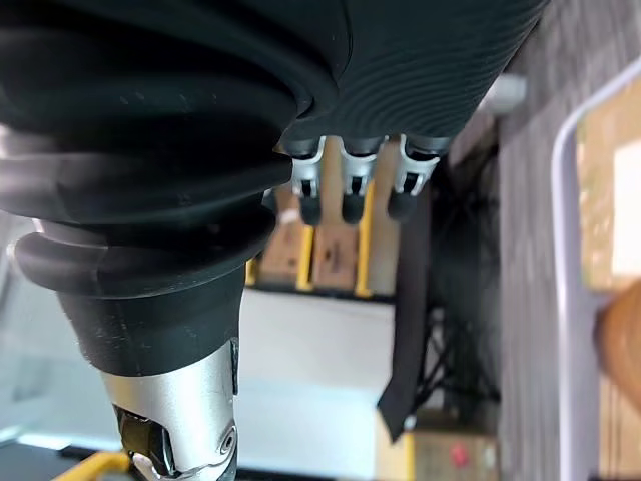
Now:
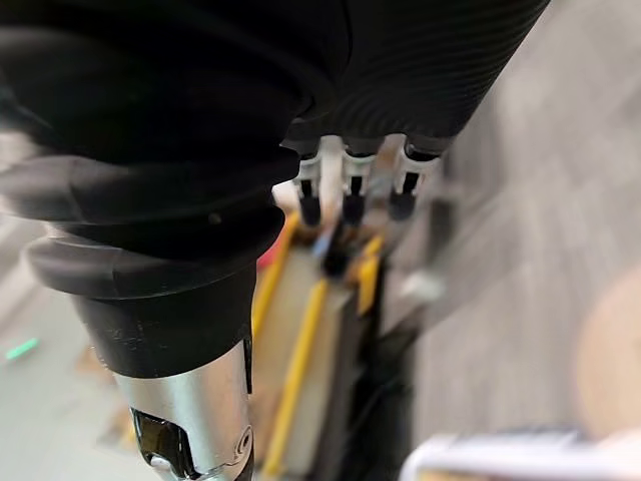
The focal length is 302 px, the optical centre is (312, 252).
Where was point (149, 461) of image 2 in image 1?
on the gripper
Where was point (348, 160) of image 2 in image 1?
on the gripper
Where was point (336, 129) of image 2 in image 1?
on the gripper
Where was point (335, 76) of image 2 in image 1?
on the gripper
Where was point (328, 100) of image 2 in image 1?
on the gripper
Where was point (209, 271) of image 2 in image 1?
on the gripper
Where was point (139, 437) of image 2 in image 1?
on the gripper
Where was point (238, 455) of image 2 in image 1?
on the gripper
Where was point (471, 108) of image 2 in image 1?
on the gripper
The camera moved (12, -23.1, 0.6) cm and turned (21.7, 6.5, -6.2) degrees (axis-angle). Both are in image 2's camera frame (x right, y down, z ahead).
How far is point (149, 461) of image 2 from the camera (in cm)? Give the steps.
Match in image 1: it moves with the camera, so can't triangulate
Estimated depth ≈ 9.3 cm
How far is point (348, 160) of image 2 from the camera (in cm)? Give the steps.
Match in image 1: it moves with the camera, so can't triangulate
Estimated depth ≈ 14.8 cm
